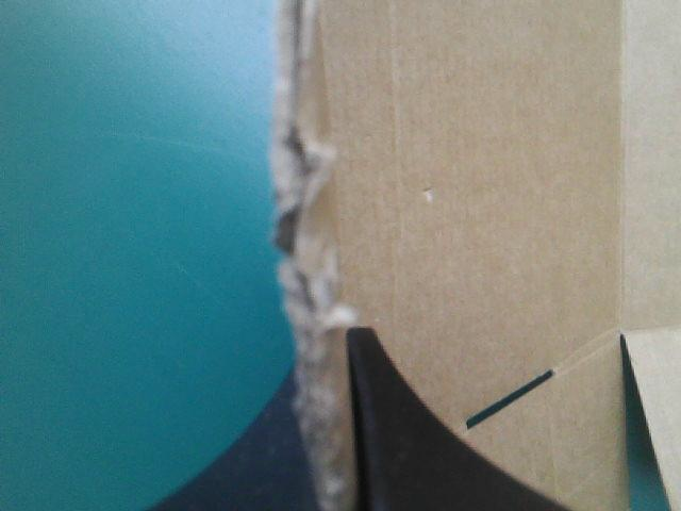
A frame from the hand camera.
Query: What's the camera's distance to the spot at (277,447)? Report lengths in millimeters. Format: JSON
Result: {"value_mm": 73}
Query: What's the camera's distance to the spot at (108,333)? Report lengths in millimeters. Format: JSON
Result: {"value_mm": 348}
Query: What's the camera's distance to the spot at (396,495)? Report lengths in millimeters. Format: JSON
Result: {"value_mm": 60}
